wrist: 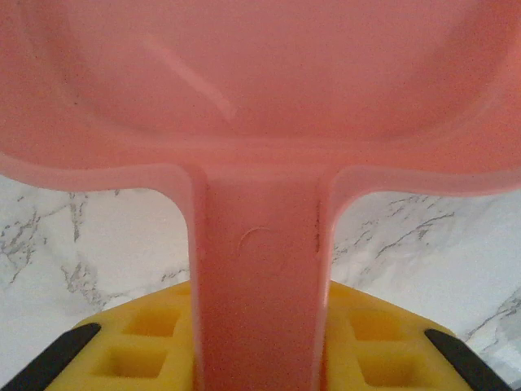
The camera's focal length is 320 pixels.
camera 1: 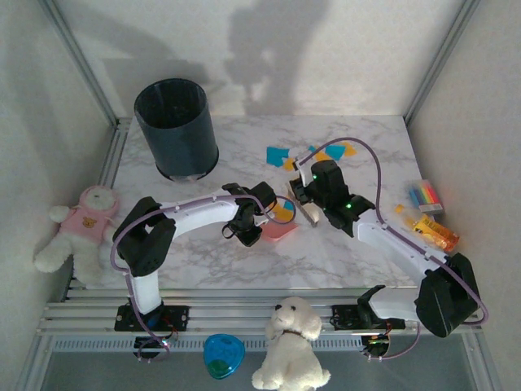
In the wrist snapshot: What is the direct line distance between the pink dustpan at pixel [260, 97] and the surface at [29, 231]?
Around 10.3 centimetres

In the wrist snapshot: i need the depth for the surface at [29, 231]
Around 12.1 centimetres

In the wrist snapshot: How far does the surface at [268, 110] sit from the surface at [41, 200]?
Around 8.9 centimetres

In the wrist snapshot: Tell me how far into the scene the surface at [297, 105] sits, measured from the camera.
Around 9.1 centimetres

